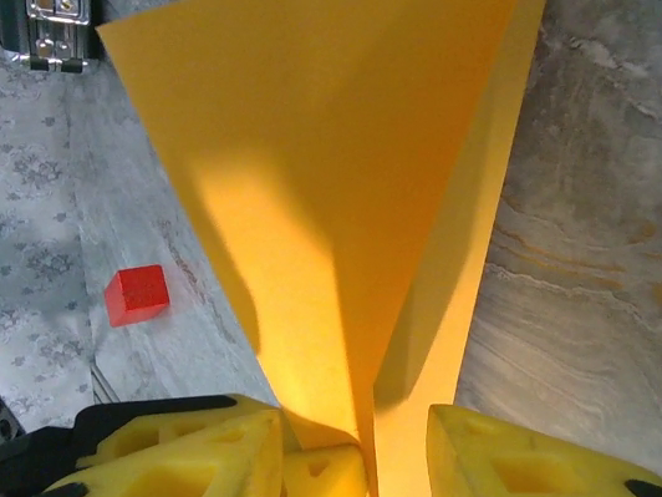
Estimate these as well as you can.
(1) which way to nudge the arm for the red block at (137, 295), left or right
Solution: left
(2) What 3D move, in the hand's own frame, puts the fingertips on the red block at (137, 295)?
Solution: 14.5 cm left; 9.9 cm down; 21.6 cm forward
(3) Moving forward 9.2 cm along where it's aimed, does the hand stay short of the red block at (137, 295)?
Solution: yes
